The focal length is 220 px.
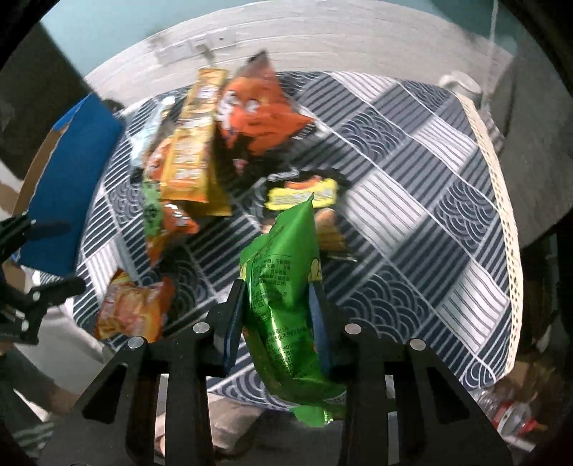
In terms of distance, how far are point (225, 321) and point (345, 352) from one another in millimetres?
48

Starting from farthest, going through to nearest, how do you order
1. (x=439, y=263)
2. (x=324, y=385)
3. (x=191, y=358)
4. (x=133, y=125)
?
(x=133, y=125), (x=439, y=263), (x=324, y=385), (x=191, y=358)

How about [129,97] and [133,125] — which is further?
[129,97]

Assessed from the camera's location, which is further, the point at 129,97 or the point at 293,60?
the point at 129,97

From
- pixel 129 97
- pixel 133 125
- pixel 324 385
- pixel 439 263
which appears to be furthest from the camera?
pixel 129 97

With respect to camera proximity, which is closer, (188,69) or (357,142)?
(357,142)

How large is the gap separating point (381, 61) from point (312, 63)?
0.852 ft

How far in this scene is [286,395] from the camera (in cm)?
8.5

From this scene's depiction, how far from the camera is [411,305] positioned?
17.1 centimetres

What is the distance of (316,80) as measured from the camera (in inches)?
10.08

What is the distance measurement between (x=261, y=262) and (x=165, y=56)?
996 millimetres

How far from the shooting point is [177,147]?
186 millimetres

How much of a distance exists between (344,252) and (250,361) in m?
0.122

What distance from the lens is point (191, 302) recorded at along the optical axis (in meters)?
0.200

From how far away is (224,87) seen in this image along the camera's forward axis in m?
0.217

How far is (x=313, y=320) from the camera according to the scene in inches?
3.66

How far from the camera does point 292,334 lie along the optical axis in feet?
0.306

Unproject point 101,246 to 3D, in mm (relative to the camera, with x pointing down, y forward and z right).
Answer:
(20, 233, -243)

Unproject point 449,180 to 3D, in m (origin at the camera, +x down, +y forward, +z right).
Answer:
(-0.060, 0.198, 0.203)

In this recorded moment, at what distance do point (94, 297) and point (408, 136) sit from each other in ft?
1.501

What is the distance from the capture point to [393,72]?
0.586m

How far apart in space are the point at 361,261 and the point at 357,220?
0.042 metres

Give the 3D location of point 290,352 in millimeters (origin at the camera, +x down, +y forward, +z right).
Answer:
(54, 89, 6)
